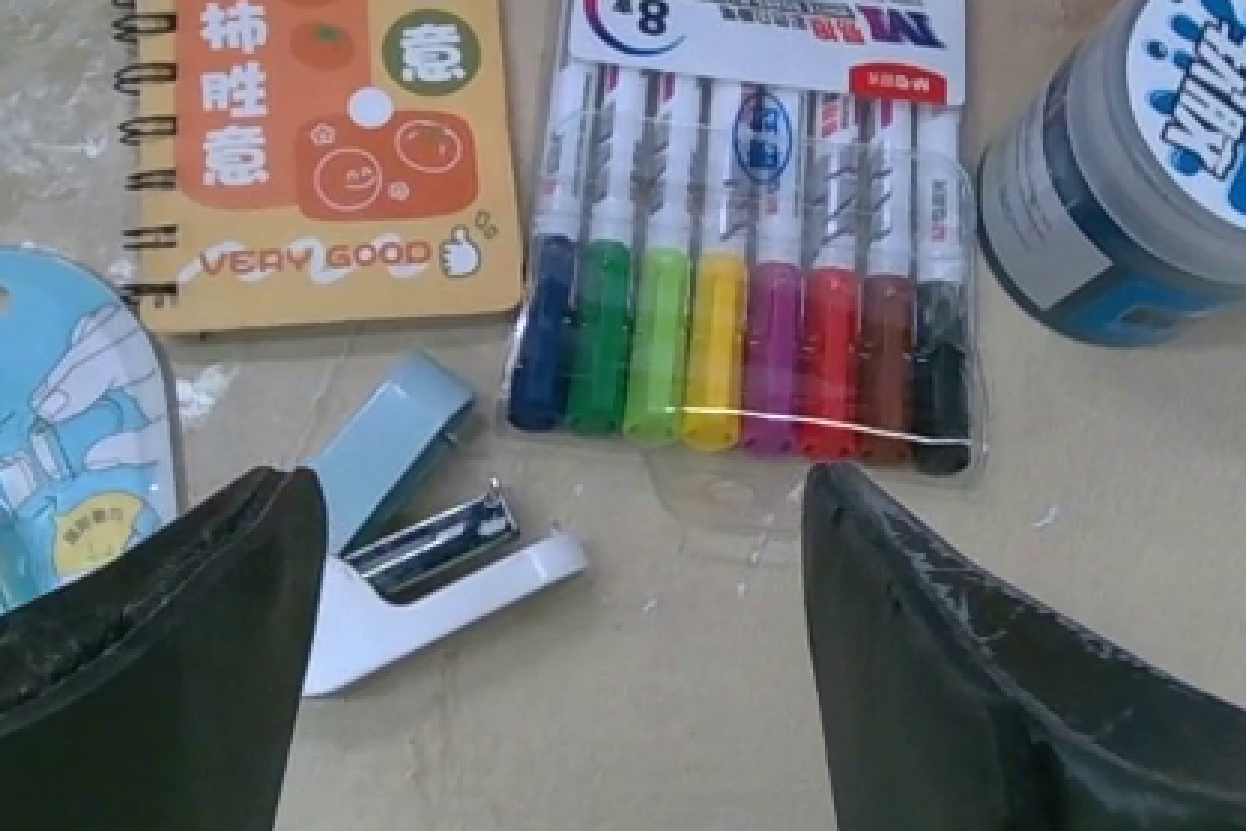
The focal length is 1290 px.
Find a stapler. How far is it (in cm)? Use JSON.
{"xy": [425, 578], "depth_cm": 24.5}
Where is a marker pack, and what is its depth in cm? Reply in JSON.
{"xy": [751, 309], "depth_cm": 27.8}
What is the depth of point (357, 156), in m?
0.280
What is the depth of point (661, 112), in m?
0.290
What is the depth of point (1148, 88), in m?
0.239
